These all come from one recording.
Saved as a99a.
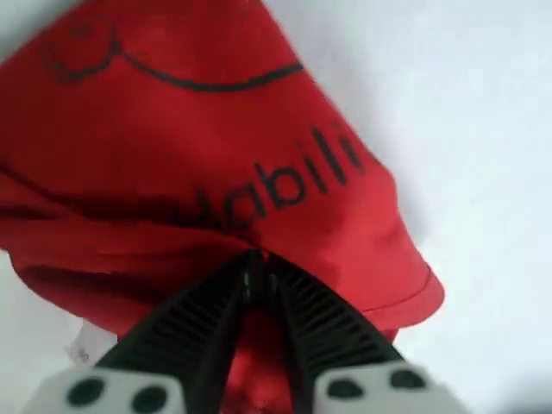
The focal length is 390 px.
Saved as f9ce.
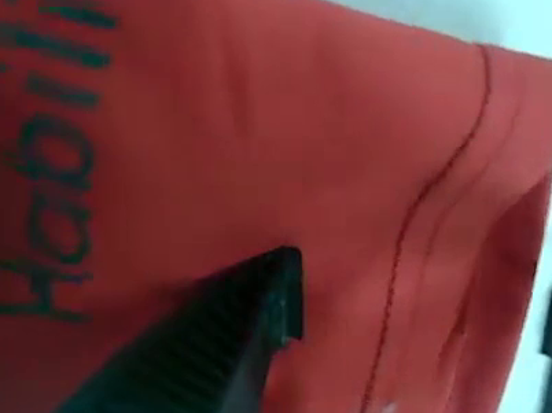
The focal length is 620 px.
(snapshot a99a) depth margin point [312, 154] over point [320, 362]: 0.055 metres
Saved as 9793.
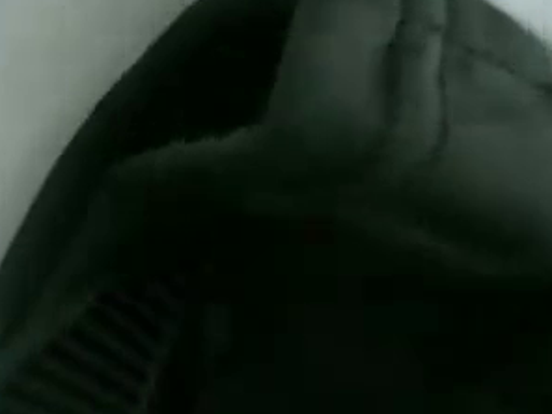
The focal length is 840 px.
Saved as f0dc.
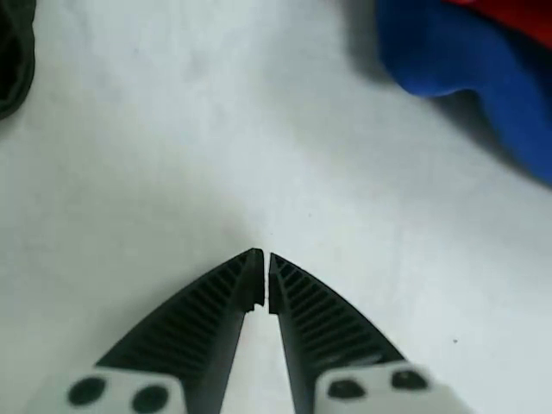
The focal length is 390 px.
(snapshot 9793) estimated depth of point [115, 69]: 0.115 metres
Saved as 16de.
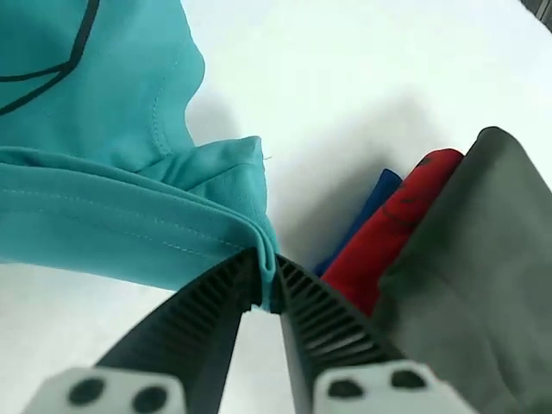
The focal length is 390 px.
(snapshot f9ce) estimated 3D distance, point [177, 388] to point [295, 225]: 0.043 metres
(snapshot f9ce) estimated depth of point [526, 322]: 0.136 metres
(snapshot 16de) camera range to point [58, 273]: 0.202 metres
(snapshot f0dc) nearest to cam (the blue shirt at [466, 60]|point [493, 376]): the blue shirt at [466, 60]
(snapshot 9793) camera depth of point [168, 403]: 0.108 metres
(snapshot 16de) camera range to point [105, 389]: 0.070 metres
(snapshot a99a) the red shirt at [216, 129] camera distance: 0.137 metres
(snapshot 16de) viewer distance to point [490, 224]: 0.179 metres
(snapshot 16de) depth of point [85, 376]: 0.072 metres
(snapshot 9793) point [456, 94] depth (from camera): 0.107 metres
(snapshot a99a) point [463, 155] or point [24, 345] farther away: point [24, 345]
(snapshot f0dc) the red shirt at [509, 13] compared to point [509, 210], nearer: the red shirt at [509, 13]
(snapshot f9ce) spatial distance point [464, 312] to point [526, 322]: 0.016 metres
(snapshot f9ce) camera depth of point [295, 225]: 0.126 metres
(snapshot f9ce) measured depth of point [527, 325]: 0.137 metres
